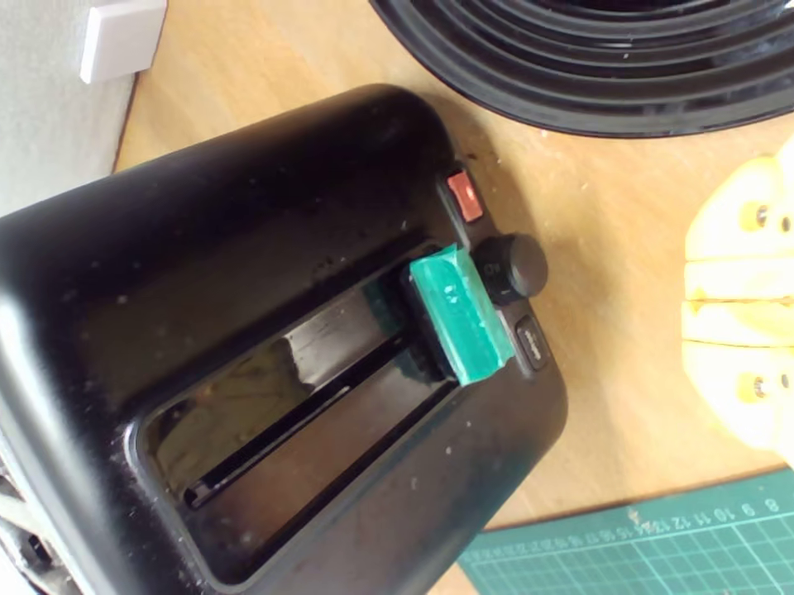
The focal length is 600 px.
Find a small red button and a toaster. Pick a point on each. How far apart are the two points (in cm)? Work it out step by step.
Small red button: pixel (461, 184), depth: about 35.2 cm
Toaster: pixel (184, 447), depth: about 23.6 cm
Difference in the image plane: about 18.2 cm
Depth difference = 35.2 - 23.6 = 11.6 cm
Straight-line distance = sqrt(difference in the image plane^2 + depth difference^2) = sqrt(18.2^2 + 11.6^2) = 21.6 cm
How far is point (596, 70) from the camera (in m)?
0.31
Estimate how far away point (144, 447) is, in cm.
22.9
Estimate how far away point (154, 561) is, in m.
0.23
